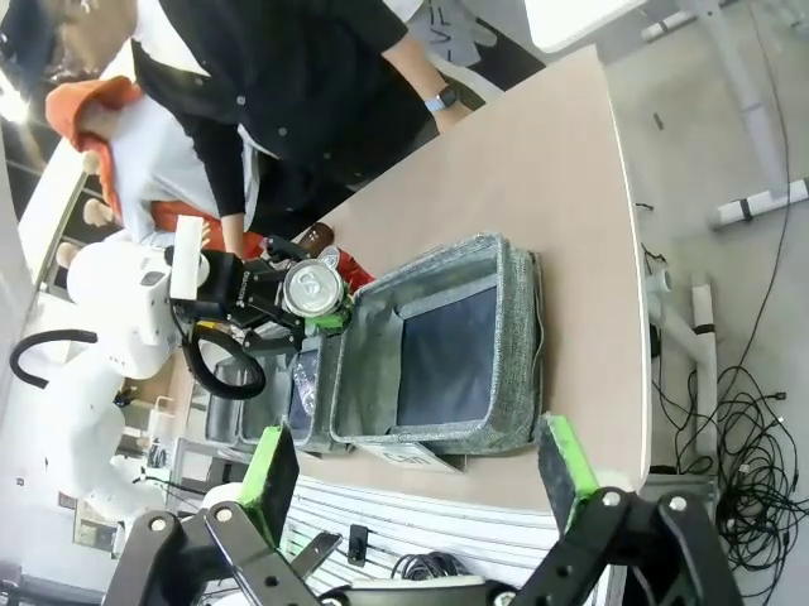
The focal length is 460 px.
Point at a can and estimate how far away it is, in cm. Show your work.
Pixel: (312, 284)
Opposite edges: (283, 288), (344, 288)
Size in the image = 344 - 283 = 61 px
Real size ≈ 6.4 cm
Depth = focal length * real size / size in the image = 460 * 6.4 / 61 = 48.3 cm
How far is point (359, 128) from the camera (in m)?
0.89
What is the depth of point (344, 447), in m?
0.69
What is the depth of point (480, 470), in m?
0.49
